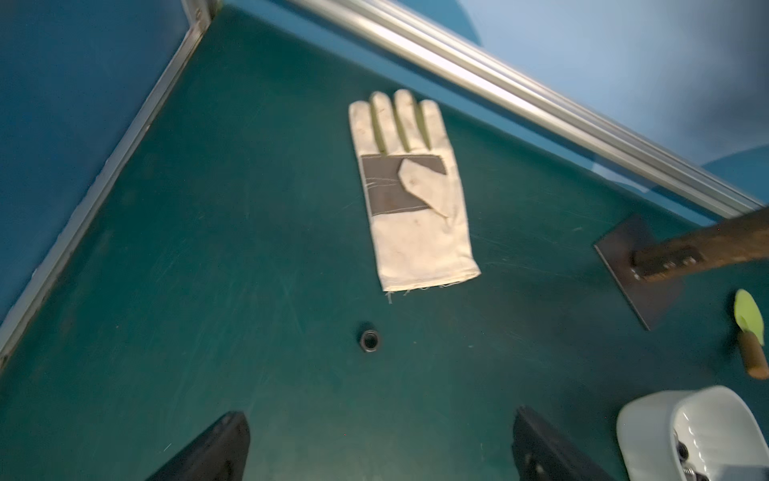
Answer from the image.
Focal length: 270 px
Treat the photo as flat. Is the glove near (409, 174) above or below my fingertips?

Above.

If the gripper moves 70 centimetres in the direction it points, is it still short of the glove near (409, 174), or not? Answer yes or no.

No.

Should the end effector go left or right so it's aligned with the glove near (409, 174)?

Right.

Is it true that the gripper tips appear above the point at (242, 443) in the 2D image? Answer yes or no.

Yes.

